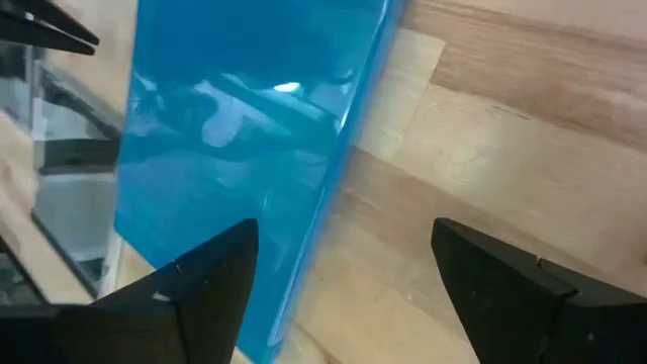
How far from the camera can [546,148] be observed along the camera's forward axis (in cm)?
9.4

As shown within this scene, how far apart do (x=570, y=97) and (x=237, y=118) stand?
0.122 meters

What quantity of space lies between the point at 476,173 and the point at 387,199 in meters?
0.032

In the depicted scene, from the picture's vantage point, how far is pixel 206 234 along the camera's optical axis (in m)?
0.168

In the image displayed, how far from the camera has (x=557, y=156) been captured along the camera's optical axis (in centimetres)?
9.3

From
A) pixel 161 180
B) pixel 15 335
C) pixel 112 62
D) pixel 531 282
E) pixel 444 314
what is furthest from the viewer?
pixel 112 62

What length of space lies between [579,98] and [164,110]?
0.176 metres

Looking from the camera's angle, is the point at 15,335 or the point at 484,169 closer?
the point at 15,335

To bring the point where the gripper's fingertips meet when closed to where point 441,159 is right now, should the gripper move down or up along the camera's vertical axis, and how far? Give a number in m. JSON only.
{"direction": "up", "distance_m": 0.025}

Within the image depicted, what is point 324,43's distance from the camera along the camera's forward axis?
121 millimetres

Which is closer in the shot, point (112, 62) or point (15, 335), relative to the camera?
point (15, 335)

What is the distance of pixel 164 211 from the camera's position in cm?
18.4

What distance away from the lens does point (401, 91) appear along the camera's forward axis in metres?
0.114

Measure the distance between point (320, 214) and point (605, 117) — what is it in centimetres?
9.4

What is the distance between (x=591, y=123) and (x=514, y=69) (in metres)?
0.025

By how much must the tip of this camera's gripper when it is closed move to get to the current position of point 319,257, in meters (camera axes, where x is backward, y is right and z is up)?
(-0.033, -0.011, -0.015)

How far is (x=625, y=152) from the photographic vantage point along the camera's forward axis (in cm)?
8.5

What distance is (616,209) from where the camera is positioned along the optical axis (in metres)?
0.087

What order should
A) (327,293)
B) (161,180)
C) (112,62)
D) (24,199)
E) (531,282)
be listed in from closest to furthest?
(531,282) → (327,293) → (161,180) → (112,62) → (24,199)

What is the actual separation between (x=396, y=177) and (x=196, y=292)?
0.259 feet

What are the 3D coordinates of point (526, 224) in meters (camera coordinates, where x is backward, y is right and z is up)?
(-0.099, 0.062, -0.014)

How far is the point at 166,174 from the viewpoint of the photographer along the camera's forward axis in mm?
179

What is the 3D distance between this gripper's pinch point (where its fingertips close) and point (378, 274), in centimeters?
2.9

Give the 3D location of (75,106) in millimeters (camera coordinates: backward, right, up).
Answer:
(-245, -185, 54)

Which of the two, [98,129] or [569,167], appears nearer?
[569,167]

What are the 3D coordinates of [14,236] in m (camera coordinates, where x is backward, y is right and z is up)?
(-0.367, -0.345, -0.064)

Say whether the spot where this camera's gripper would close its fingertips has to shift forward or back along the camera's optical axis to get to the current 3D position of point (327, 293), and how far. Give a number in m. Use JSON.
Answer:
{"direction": "forward", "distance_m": 0.034}
